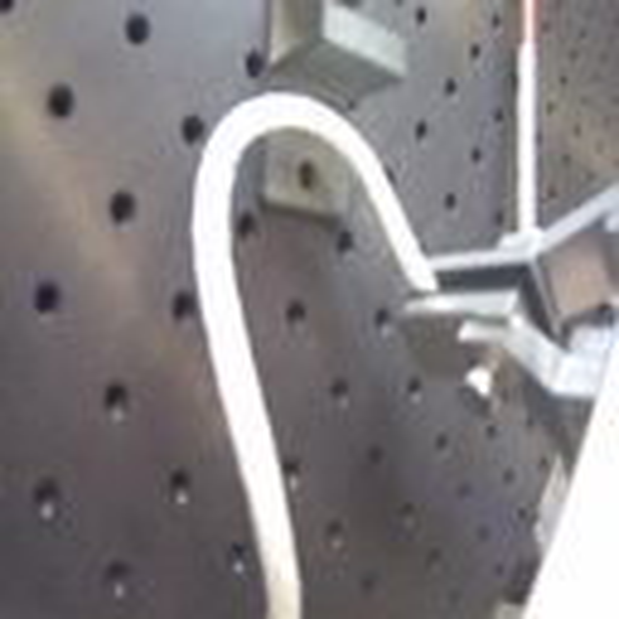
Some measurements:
the spot at (x=152, y=336)/the spot at (x=345, y=166) closer to camera	The spot at (x=152, y=336).
depth of the spot at (x=278, y=181)	132 millimetres.
the spot at (x=432, y=452) distance from viewpoint	178 millimetres.
camera distance difference the spot at (x=336, y=592) vs the spot at (x=157, y=181)	36 millimetres.
camera-to-spot at (x=466, y=229) distance	188 millimetres.
distance the spot at (x=466, y=229) to the spot at (x=278, y=181)	87 millimetres.
the spot at (x=432, y=452) to the spot at (x=157, y=181) straight line	119 millimetres.
